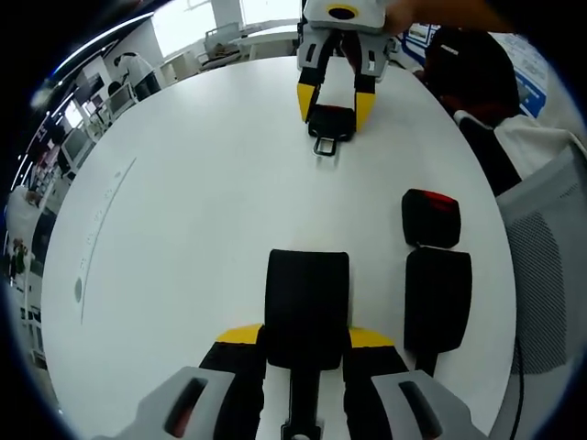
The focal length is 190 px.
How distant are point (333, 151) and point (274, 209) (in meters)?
0.088

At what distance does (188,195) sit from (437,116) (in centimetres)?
39.3

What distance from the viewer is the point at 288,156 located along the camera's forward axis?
0.616 feet

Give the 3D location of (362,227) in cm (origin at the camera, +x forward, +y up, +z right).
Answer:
(15.3, 0.5, 4.9)

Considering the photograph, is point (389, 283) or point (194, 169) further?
point (194, 169)

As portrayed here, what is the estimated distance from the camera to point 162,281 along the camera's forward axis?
5.41 inches

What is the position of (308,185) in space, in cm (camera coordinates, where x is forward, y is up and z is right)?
(17.1, 4.3, 0.6)

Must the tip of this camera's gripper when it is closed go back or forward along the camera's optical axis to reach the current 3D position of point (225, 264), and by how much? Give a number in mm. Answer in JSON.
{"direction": "forward", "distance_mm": 29}

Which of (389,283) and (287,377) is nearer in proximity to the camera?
(287,377)

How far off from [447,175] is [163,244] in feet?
1.036

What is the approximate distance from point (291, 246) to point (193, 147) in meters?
0.192

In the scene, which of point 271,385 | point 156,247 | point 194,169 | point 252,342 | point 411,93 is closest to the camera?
point 252,342

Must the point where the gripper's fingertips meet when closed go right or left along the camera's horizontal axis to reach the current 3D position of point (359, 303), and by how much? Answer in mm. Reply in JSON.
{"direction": "right", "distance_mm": 38}

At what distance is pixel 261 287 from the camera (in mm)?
137

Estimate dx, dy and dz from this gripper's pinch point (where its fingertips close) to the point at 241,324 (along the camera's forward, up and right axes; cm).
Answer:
(1.0, -0.7, -4.7)

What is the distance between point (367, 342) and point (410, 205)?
0.110 metres

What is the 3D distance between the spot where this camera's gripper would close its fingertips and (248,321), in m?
0.044

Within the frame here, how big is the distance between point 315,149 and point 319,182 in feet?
0.142

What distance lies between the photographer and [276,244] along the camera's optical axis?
150 millimetres

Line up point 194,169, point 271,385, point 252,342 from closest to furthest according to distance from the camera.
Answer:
point 252,342 → point 271,385 → point 194,169

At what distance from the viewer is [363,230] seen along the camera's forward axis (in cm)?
15.2

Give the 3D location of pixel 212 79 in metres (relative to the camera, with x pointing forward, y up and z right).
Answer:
(0.330, 0.384, -0.223)

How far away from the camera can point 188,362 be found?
10.9cm

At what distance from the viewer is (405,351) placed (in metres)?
0.113

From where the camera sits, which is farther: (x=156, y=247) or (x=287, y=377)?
(x=156, y=247)

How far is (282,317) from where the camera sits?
0.320 ft

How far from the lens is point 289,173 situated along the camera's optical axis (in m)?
0.178
